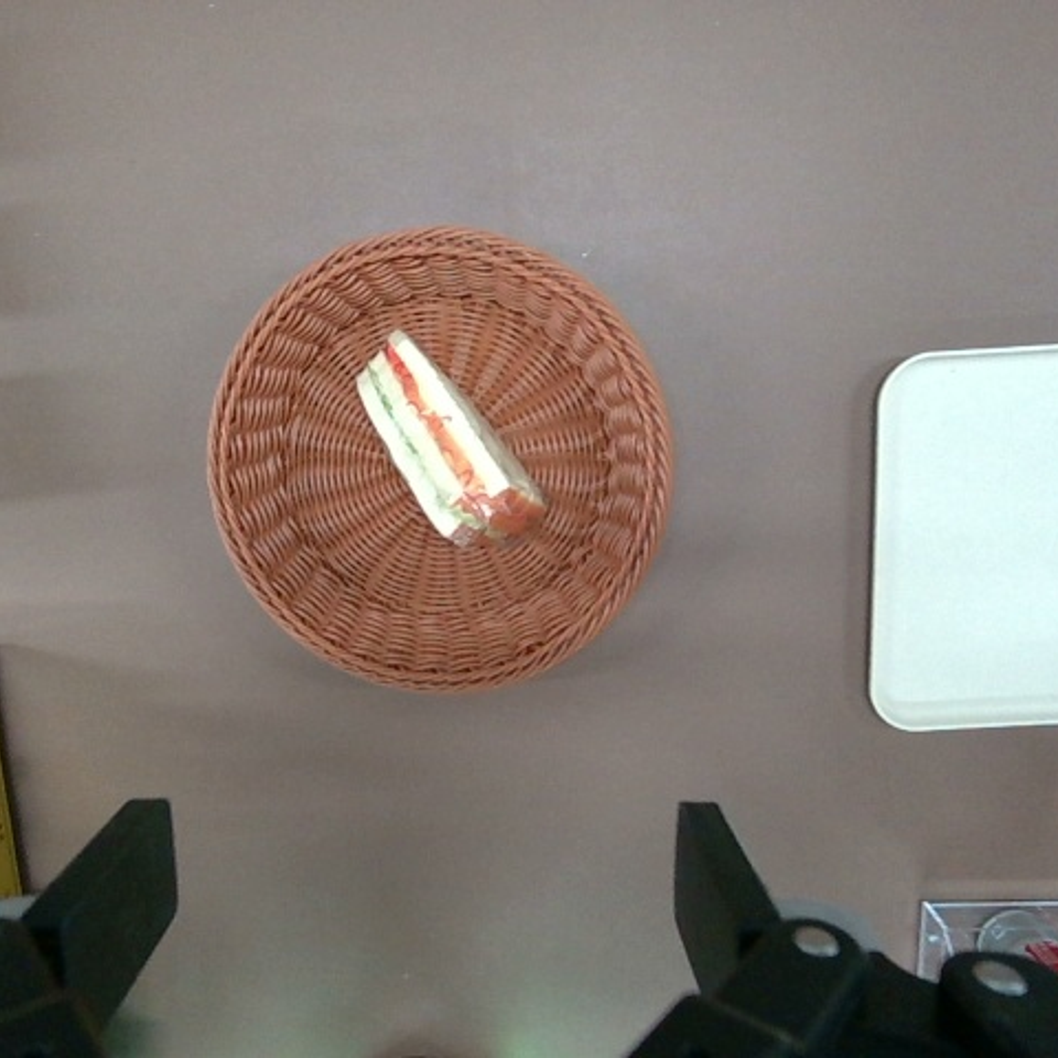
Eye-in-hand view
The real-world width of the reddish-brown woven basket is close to 28.9 centimetres.
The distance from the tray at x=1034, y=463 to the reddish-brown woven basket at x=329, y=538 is 48.2 centimetres.
